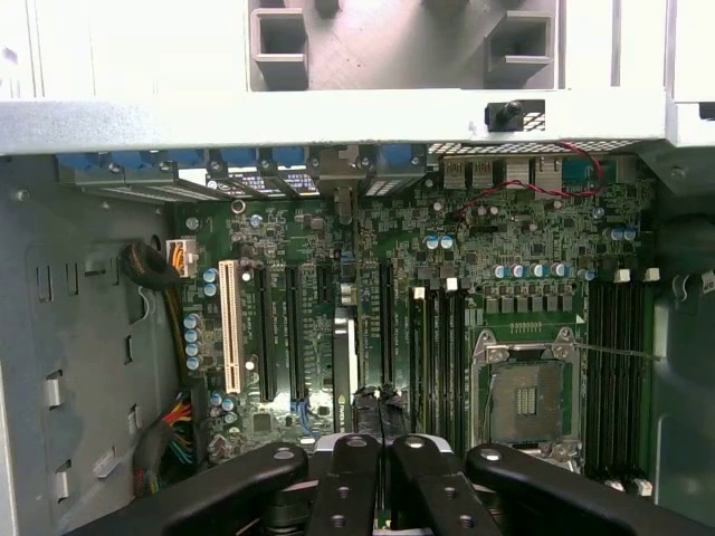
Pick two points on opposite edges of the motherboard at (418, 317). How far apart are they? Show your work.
True size ≈ 31.2 cm
Edges: (184, 317), (647, 317)
Size in the image = 647 − 184 = 463 px
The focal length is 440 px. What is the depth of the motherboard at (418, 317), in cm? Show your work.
Distance from the camera = focal length × true size ÷ size in the image = 440 × 31.2 ÷ 463 = 29.7 cm
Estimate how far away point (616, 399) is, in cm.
30.5
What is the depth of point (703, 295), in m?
0.264
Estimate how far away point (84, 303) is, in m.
0.195
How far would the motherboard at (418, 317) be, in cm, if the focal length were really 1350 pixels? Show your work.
Distance from the camera = focal length × true size ÷ size in the image = 1350 × 31.2 ÷ 463 = 91.0 cm
